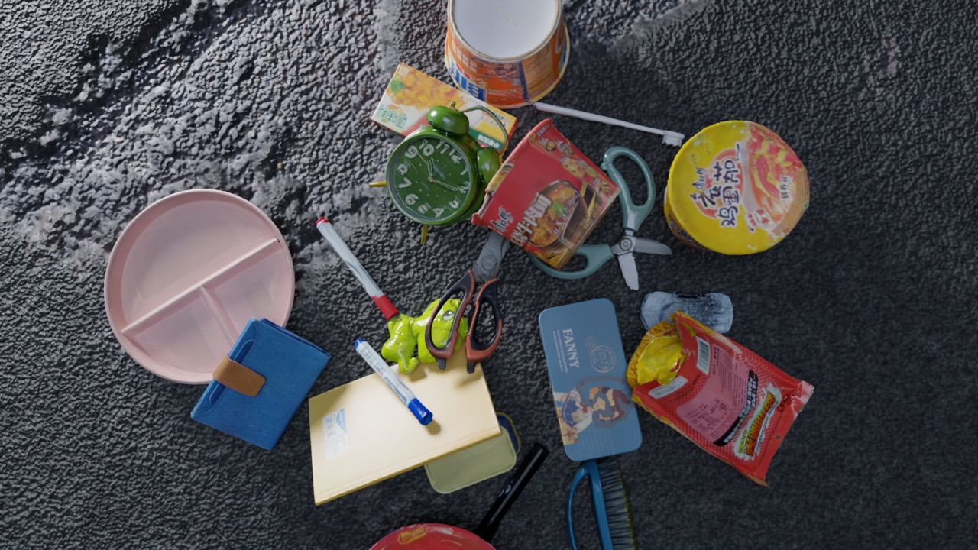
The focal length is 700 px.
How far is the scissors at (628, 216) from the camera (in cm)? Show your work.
Edges: (642, 157), (552, 276)
True span across the view ≈ 17.3 cm
Span in pixels = √((642 − 552)² + (276 − 157)²) = 149 px
Distance from the camera = focal length × true span / span in pixels = 700 × 17.3 / 149 = 81.3 cm
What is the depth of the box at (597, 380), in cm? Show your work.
Edges: (574, 303), (607, 456)
True span across the view ≈ 17.4 cm
Span in pixels = √((607 − 574)² + (456 − 303)²) = 157 px
Distance from the camera = focal length × true span / span in pixels = 700 × 17.4 / 157 = 77.6 cm
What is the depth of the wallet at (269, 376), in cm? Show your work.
Edges: (291, 331), (228, 434)
True span across the view ≈ 13.6 cm
Span in pixels = √((291 − 228)² + (434 − 331)²) = 121 px
Distance from the camera = focal length × true span / span in pixels = 700 × 13.6 / 121 = 78.7 cm
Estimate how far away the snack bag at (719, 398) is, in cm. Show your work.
Edges: (635, 348), (786, 435)
True span across the view ≈ 18.6 cm
Span in pixels = √((786 − 635)² + (435 − 348)²) = 174 px
Distance from the camera = focal length × true span / span in pixels = 700 × 18.6 / 174 = 74.8 cm
